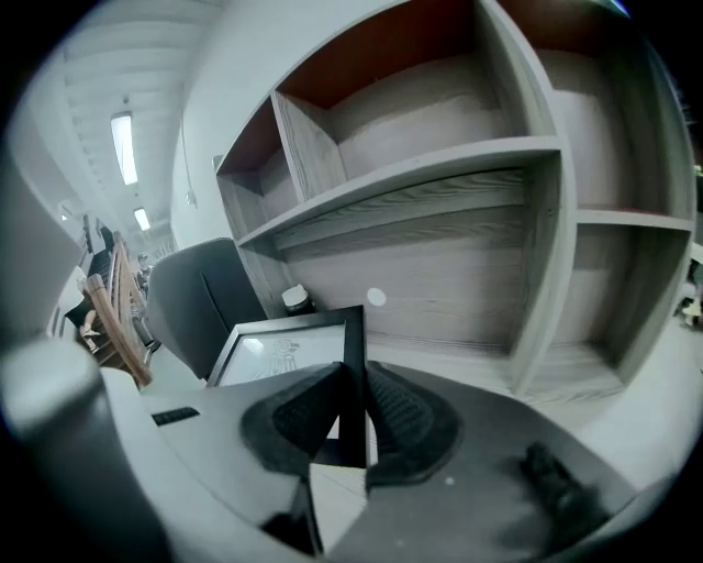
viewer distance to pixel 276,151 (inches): 13.7
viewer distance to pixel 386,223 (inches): 12.0
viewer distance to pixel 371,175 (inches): 6.2
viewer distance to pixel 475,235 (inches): 9.2
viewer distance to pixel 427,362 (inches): 12.2
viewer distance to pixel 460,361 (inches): 11.1
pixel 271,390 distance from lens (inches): 2.5
